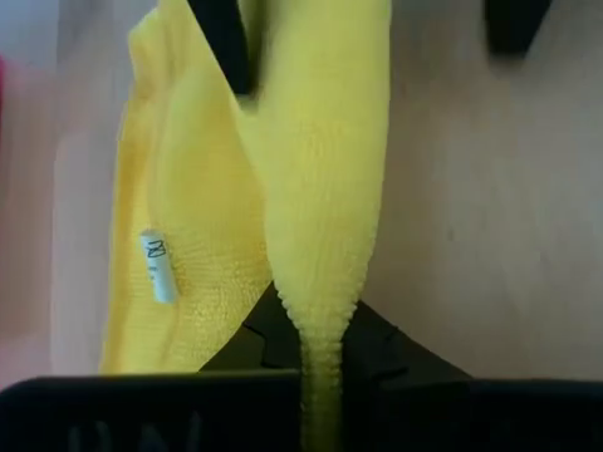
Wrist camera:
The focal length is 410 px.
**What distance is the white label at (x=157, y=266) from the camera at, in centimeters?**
It's roughly 13.0 cm from the lens.

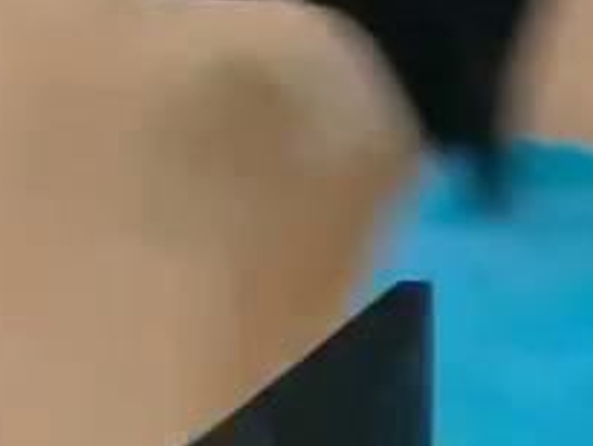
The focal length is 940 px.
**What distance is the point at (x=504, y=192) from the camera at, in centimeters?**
It's roughly 28.1 cm from the lens.

